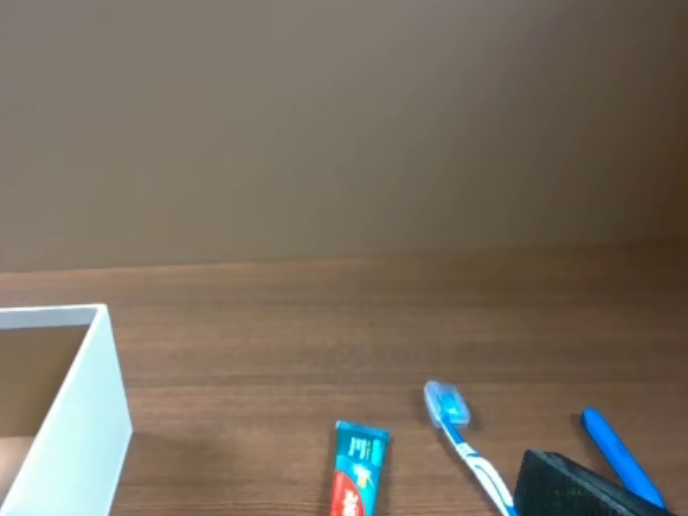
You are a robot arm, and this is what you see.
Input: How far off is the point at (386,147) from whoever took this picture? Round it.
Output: In camera coordinates, the point at (386,147) has a depth of 23 in.
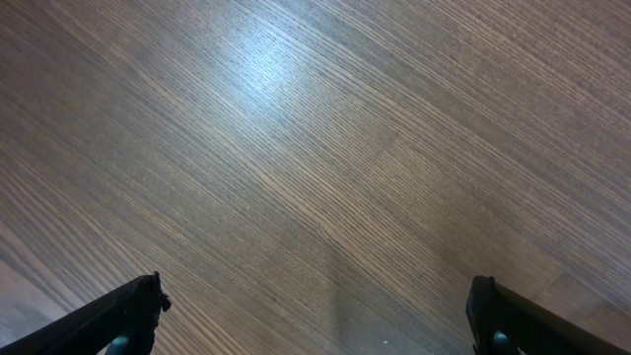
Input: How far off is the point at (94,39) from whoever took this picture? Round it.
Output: In camera coordinates, the point at (94,39) has a depth of 11 in.
